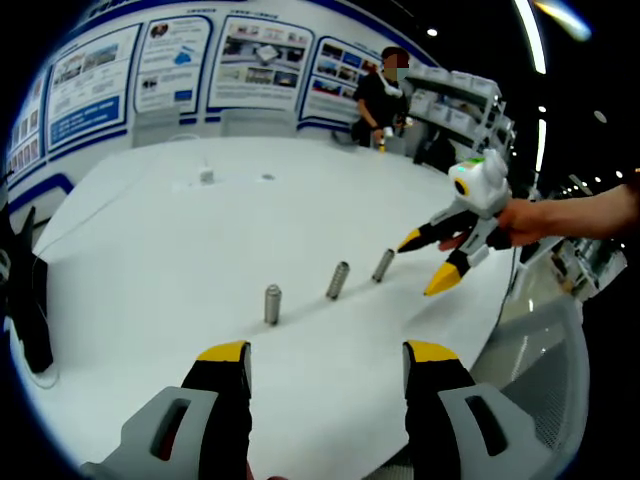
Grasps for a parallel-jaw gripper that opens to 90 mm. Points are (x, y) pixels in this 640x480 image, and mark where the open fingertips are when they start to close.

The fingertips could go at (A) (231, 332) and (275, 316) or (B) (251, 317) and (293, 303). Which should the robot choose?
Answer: B

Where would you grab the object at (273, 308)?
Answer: [[258, 305], [286, 310]]

